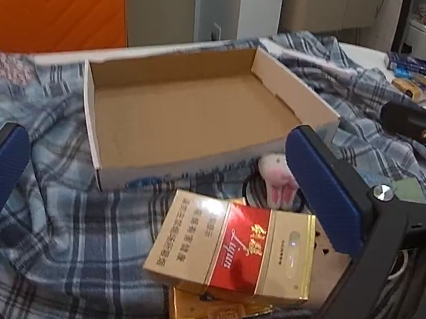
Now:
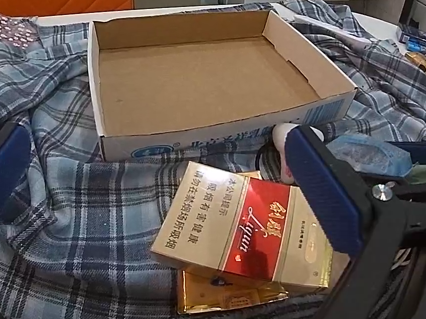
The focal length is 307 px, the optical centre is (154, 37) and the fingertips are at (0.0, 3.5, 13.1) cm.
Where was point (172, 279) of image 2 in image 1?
[164, 297]
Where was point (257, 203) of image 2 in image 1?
[240, 225]
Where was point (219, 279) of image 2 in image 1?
[207, 295]
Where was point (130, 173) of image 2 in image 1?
[125, 202]
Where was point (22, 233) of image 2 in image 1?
[24, 256]
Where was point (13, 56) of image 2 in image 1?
[12, 93]
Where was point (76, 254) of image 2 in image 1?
[75, 274]
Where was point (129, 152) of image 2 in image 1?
[123, 182]
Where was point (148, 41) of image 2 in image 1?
[141, 79]
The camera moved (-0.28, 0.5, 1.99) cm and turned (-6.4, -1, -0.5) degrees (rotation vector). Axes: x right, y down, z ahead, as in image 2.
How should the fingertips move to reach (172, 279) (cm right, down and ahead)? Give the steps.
In image 1: (164, 297)
Lens distortion: too large to triangulate
Depth ≈ 13.2 cm
Right of the camera ≈ 1.0 cm
Down from the camera ≈ 13.6 cm
From the fingertips = (right, down, depth) − fingertips = (1.0, 13.6, 13.2) − (0.0, 3.5, 13.1) = (1.0, 10.1, 0.1) cm
Is that point where the fingertips would close? no
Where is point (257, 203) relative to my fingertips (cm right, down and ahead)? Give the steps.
In image 1: (240, 225)
Lens distortion: too large to triangulate
Depth ≈ 13.0 cm
Right of the camera ≈ 5.1 cm
Down from the camera ≈ 8.2 cm
From the fingertips = (right, down, depth) − fingertips = (5.1, 8.2, 13.0) − (0.0, 3.5, 13.1) = (5.1, 4.7, -0.1) cm
Is that point where the fingertips would close? no
